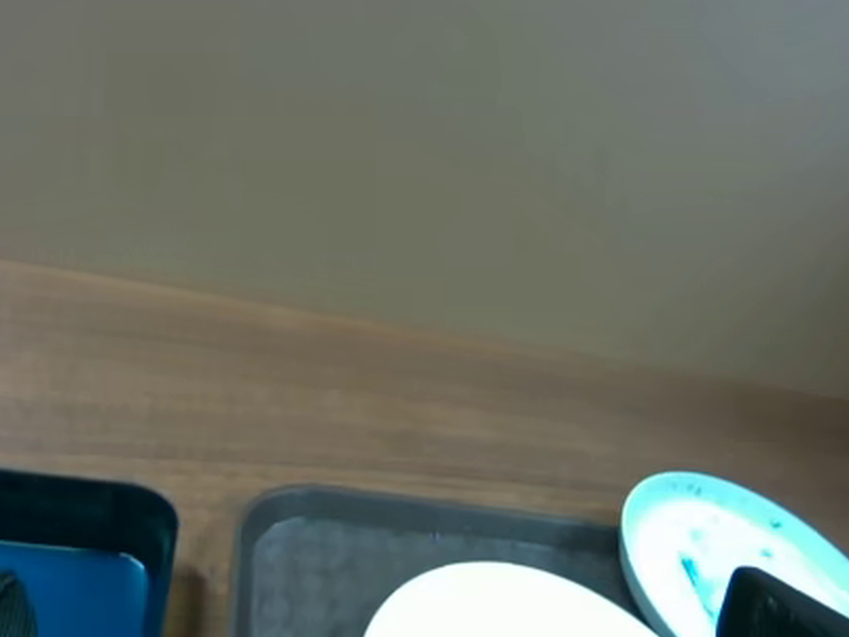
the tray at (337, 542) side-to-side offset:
2.3 centimetres to the left.
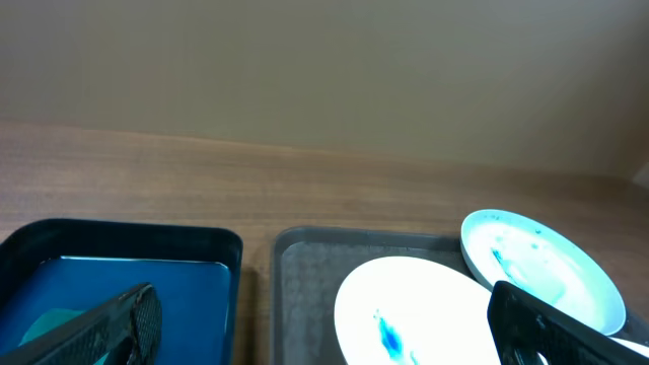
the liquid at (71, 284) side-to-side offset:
21.5 centimetres to the left.
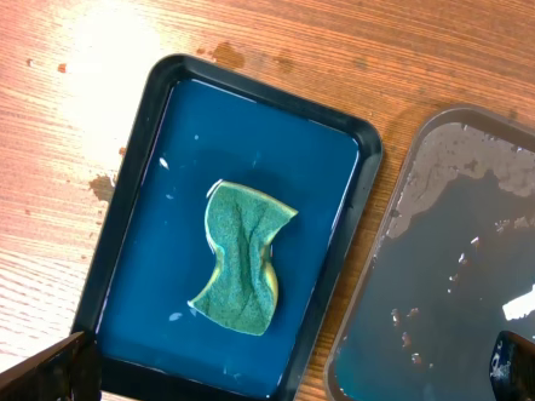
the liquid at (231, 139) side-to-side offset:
5.5 centimetres to the left.
